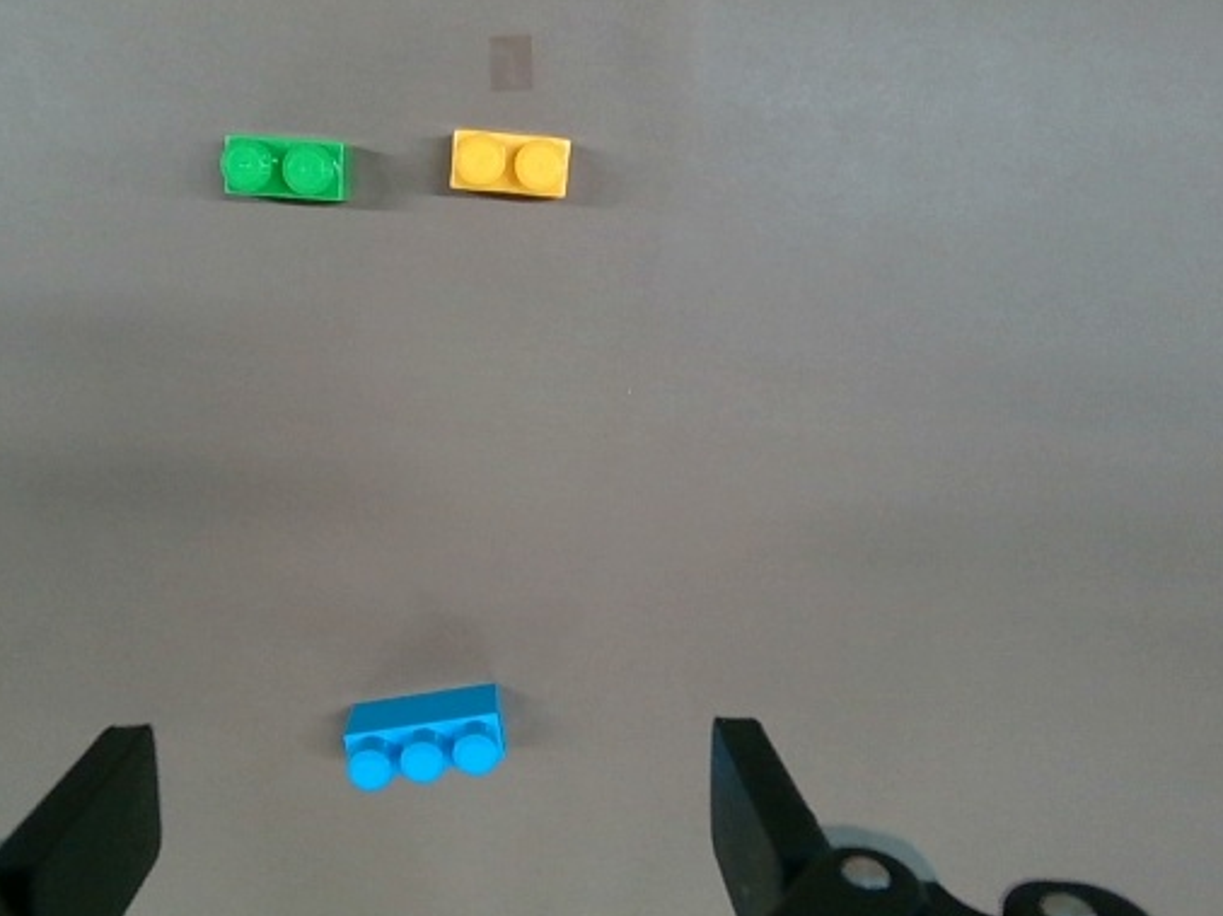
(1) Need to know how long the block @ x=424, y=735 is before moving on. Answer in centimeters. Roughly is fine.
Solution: End to end, the block @ x=424, y=735 spans about 9 cm.
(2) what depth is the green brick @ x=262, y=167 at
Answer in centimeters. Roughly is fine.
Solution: The distance between the lens and the green brick @ x=262, y=167 is 48 cm.
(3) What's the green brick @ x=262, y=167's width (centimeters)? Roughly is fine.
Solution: A grasp on the green brick @ x=262, y=167 requires a jaw opening of about 3 cm.
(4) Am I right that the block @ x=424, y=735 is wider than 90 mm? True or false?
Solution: false
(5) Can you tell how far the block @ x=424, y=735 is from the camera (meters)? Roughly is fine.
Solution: From where the picture was taken, the block @ x=424, y=735 is about 0.57 m away.
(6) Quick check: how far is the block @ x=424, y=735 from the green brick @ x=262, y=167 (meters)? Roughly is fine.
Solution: A string stretched from the block @ x=424, y=735 to the green brick @ x=262, y=167 would measure 0.35 m.
